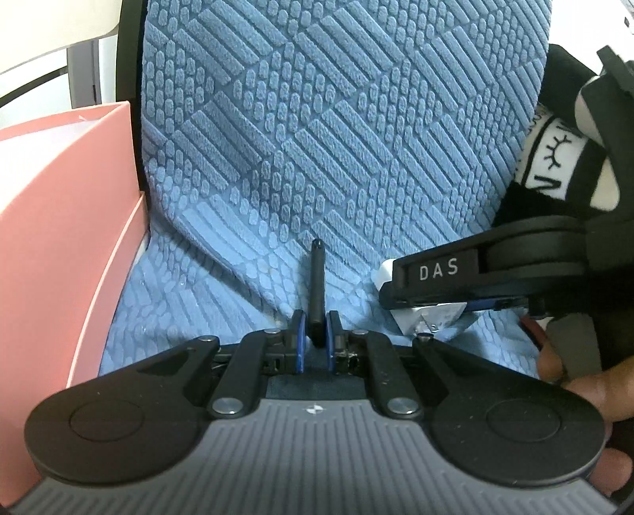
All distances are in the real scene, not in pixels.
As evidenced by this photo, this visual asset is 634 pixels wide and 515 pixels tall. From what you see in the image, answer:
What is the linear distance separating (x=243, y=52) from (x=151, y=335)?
0.216m

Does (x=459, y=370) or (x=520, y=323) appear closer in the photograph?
(x=459, y=370)

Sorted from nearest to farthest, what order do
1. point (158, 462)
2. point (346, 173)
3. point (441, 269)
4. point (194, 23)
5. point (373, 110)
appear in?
point (158, 462) → point (441, 269) → point (194, 23) → point (373, 110) → point (346, 173)

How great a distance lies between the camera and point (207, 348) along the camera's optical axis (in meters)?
0.087

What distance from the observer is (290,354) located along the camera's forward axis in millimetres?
98

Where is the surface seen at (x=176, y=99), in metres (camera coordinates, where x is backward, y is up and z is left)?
(-0.198, 0.119, 0.111)

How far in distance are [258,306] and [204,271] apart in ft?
0.181

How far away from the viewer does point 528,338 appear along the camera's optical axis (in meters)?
0.217

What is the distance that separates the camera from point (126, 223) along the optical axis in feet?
0.686

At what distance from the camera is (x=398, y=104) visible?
8.85 inches

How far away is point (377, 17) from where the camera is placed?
17.9cm

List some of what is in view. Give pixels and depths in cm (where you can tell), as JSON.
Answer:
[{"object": "slim black lighter", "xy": [317, 285]}, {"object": "blue textured cushion", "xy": [357, 139], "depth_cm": 24.2}, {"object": "charger", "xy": [432, 317]}, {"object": "pink box", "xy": [60, 238], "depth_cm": 11.6}]

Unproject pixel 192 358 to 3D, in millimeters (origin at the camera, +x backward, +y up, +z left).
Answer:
(-79, -33, 37)

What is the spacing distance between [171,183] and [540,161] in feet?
1.216

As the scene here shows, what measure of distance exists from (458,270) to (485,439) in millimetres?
54

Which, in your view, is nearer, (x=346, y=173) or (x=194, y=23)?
(x=194, y=23)

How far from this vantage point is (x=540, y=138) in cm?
25.3

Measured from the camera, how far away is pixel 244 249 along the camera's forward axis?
24.6 cm
